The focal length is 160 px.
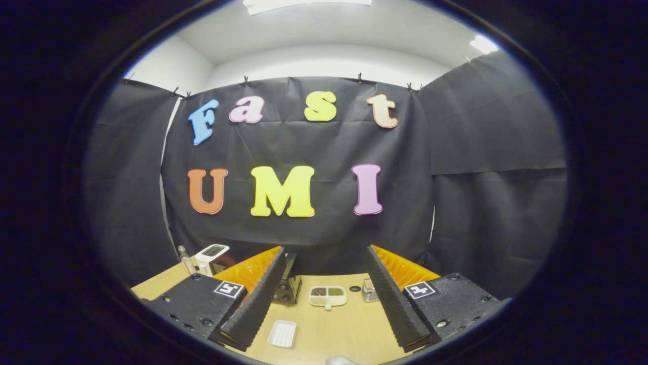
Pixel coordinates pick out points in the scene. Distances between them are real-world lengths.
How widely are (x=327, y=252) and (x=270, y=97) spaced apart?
1126 mm

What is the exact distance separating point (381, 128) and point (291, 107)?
563mm

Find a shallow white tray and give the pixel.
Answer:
[282,333]

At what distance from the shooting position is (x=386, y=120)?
0.881 metres

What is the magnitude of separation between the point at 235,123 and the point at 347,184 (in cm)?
81.6

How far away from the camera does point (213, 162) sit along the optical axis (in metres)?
0.808

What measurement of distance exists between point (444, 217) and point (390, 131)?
0.668m

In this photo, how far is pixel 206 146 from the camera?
806mm

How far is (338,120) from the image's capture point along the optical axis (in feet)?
2.925

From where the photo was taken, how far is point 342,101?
90.0 centimetres

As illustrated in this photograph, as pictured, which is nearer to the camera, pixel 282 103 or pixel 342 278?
pixel 342 278

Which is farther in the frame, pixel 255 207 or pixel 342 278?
pixel 255 207

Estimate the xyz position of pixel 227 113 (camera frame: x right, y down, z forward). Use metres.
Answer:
(-0.678, -0.543, 0.828)

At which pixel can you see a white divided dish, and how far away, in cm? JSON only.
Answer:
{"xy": [328, 296], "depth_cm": 53.6}

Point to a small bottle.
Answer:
(185,259)

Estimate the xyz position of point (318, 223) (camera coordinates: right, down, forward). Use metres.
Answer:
(-0.053, 0.232, 0.837)

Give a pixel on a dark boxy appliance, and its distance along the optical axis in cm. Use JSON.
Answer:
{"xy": [287, 287], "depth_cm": 43.1}

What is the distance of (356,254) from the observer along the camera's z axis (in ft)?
2.732

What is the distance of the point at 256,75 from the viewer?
844mm

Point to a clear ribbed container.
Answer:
(369, 290)

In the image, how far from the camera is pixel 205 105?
2.599 feet
